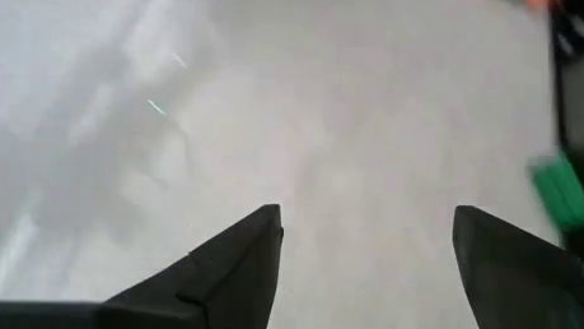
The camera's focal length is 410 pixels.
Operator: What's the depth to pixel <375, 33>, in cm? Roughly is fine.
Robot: The estimated depth of pixel <375, 33> from the camera is 40 centimeters.
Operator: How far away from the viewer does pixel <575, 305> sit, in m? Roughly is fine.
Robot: In camera coordinates, pixel <575, 305> has a depth of 0.06 meters.
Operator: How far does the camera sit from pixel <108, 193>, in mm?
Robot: The distance from the camera to pixel <108, 193> is 260 millimeters.
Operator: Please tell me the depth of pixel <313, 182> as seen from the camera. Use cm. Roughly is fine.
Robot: Measured from the camera, pixel <313, 182> is 31 centimeters away.
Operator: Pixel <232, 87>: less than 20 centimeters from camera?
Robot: No.
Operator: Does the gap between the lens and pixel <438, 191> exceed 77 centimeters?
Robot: No.
